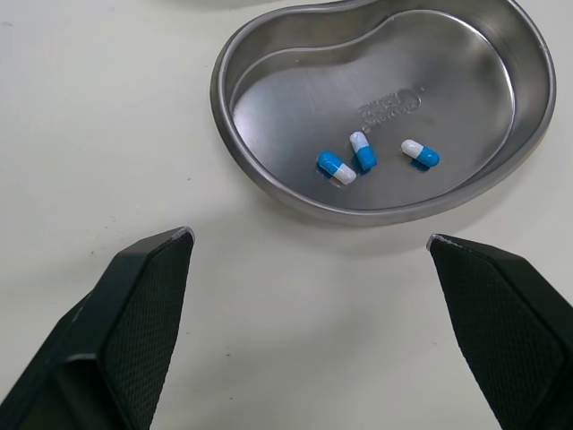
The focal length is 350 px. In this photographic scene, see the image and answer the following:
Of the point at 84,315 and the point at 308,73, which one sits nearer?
the point at 84,315

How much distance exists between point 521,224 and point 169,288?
16.5 centimetres

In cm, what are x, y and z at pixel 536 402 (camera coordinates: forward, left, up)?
(6.0, -4.4, -3.2)

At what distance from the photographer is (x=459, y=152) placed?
6.76 inches

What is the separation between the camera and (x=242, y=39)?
154 millimetres

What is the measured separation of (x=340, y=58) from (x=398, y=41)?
0.04 meters

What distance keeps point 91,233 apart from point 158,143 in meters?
0.05

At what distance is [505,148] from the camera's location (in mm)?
164

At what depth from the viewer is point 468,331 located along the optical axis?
3.19 inches

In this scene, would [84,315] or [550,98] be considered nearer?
[84,315]

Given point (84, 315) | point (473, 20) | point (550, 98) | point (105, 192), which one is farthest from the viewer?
point (473, 20)

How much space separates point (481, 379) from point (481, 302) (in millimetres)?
17

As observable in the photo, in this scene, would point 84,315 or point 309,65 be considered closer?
point 84,315

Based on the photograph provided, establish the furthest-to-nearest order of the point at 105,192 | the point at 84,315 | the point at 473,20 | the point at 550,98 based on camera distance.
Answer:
the point at 473,20, the point at 550,98, the point at 105,192, the point at 84,315

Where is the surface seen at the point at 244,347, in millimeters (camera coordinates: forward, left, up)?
(127, 15, -47)

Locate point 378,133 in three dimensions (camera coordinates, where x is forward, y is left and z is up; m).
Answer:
(0.170, -0.045, 0.041)

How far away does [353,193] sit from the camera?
0.16 meters

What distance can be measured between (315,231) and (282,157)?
0.04 meters

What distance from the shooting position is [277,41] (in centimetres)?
16.9

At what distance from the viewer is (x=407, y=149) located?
0.17m

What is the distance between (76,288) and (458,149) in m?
0.18

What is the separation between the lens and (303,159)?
0.16 m

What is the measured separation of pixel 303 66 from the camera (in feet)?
0.57
